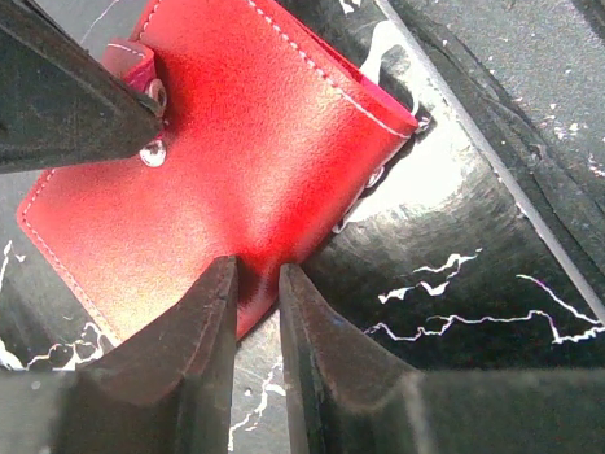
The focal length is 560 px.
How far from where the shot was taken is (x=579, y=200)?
131 millimetres

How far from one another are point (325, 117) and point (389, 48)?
0.02 m

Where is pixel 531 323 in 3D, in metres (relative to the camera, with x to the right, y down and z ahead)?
(0.051, 0.021, 0.129)

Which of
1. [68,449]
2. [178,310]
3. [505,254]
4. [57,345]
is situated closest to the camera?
[68,449]

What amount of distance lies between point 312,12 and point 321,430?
0.366 feet

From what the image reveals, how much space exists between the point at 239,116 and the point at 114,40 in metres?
0.04

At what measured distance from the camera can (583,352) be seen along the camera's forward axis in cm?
12.5

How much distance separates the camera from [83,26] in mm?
175

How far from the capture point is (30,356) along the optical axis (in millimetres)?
208

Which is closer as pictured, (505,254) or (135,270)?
(505,254)

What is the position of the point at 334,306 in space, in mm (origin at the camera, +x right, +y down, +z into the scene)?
(8, 21, 150)

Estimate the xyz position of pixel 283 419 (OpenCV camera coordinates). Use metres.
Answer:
(-0.006, 0.055, 0.162)

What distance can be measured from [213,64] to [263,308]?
6.5 cm

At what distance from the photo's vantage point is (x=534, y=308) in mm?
128

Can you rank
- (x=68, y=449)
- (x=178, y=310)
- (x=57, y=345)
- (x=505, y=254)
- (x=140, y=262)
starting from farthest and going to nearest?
(x=57, y=345) → (x=140, y=262) → (x=505, y=254) → (x=178, y=310) → (x=68, y=449)

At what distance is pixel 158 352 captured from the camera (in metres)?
0.08

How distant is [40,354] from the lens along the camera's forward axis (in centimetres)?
20.5

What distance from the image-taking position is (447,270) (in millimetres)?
136

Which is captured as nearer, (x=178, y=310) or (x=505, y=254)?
(x=178, y=310)

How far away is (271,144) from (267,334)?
0.184 ft

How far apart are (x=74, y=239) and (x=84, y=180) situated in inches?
0.74

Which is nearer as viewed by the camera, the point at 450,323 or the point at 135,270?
the point at 450,323

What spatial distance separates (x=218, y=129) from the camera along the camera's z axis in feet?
0.46
